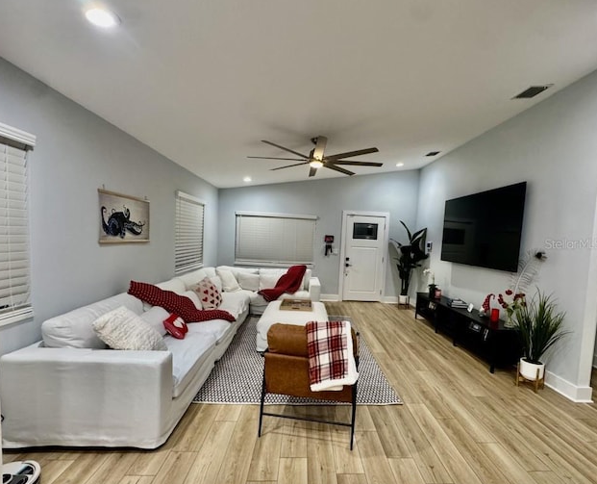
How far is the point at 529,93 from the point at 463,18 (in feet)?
5.75

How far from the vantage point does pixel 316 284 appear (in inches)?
187

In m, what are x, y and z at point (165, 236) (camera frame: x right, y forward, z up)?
(-1.87, 3.87, 0.08)

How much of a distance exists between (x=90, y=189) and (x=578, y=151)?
4467 mm

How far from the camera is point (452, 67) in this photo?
2.12 meters

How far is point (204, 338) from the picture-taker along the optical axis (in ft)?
8.52

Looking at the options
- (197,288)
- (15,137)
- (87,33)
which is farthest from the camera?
(197,288)

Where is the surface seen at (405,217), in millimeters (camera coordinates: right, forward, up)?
(2326, 6053, 521)

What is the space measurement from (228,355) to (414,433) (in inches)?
80.2

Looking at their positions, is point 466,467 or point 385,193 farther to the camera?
point 385,193

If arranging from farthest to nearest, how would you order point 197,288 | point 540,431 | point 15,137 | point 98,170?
point 197,288
point 98,170
point 540,431
point 15,137

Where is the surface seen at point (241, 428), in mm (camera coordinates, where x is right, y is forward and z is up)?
(-416, 2006, -1365)

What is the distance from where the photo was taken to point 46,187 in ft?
6.62

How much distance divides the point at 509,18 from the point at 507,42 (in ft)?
0.87

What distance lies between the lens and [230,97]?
89.6 inches

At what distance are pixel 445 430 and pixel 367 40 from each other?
2.75 metres

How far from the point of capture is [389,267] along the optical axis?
19.8ft

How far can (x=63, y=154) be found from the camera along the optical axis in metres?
2.15

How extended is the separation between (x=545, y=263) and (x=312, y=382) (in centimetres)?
278

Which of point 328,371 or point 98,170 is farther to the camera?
point 98,170

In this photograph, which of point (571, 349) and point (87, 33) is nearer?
point (87, 33)

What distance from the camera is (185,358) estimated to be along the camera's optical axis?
2.22 metres

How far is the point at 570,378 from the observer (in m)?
2.56
